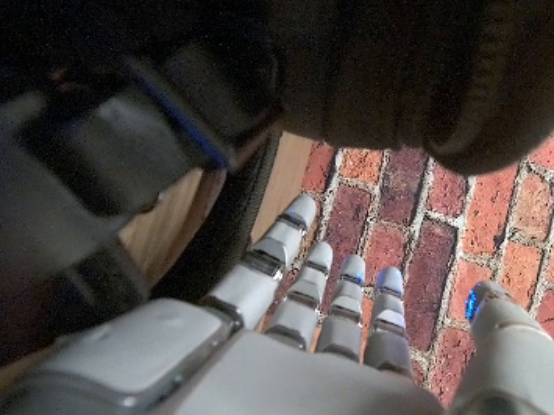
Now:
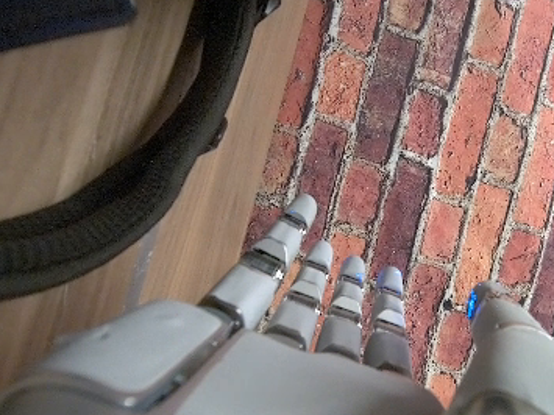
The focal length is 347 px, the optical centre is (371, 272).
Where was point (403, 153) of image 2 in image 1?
[428, 214]
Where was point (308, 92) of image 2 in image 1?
[331, 157]
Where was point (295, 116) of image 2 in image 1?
[319, 181]
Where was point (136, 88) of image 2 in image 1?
[168, 204]
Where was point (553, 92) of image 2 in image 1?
out of view
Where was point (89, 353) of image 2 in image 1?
on the gripper
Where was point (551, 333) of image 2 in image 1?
out of view
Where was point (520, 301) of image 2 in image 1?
out of view
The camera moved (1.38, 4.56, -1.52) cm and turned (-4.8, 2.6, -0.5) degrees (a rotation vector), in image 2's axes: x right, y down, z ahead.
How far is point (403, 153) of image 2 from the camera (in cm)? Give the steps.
Same point in image 1: (428, 214)
Lens distortion: small, but non-square pixels can throw off triangulation
Depth ≈ 54.6 cm
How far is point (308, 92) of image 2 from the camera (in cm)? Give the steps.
Same point in image 1: (331, 157)
Lens distortion: small, but non-square pixels can throw off triangulation
Depth ≈ 52.9 cm
